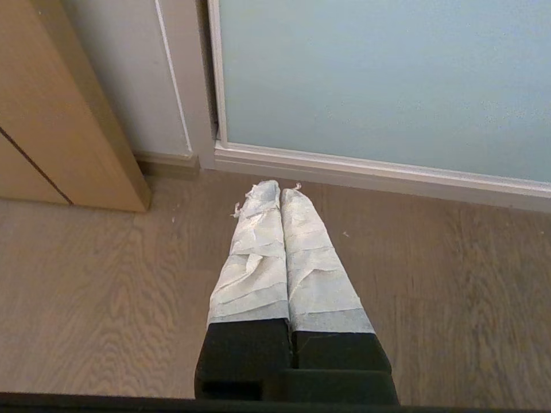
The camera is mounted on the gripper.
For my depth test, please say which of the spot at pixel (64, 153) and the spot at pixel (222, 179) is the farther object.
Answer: The spot at pixel (222, 179), I'd say.
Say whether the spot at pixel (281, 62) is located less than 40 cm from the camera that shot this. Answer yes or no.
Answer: No
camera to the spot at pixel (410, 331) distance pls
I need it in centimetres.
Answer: 68.3 cm, roughly.
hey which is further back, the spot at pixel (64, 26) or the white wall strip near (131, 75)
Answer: The farther one is the white wall strip near (131, 75).
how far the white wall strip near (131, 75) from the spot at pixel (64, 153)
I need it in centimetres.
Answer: Roughly 14.8 cm.
